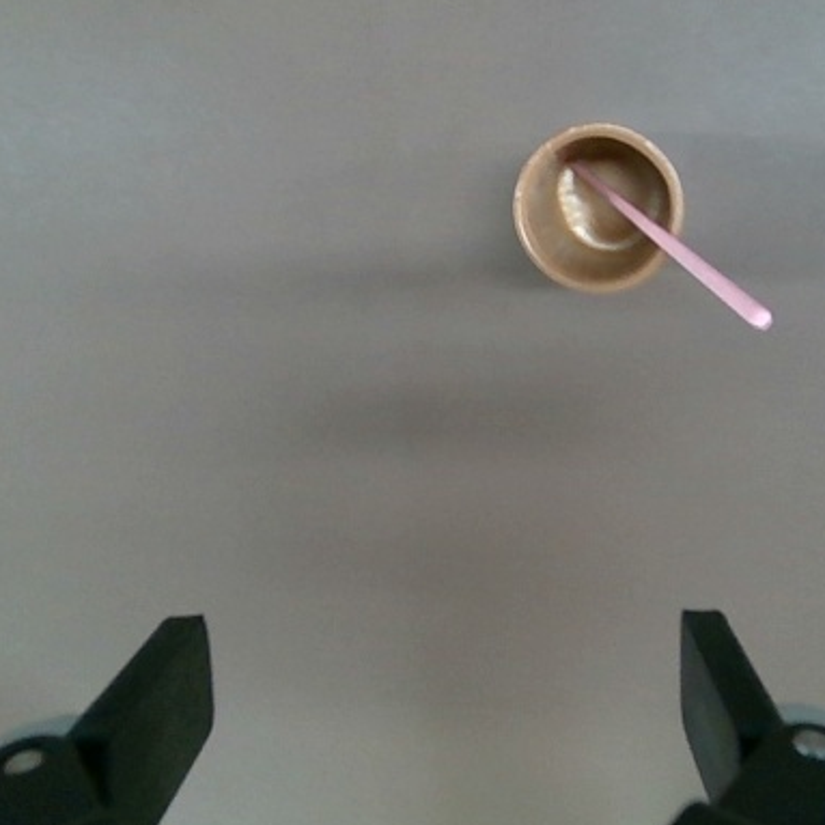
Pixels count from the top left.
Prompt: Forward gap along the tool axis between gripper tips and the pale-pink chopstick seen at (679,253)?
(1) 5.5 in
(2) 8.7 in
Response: (2)

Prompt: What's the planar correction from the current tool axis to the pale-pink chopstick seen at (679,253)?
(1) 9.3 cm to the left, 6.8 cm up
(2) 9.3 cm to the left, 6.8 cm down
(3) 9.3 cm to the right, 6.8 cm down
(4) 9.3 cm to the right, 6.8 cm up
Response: (4)

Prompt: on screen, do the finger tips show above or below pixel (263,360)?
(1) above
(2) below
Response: (2)

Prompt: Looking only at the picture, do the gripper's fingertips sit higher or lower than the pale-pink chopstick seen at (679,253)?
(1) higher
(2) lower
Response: (2)

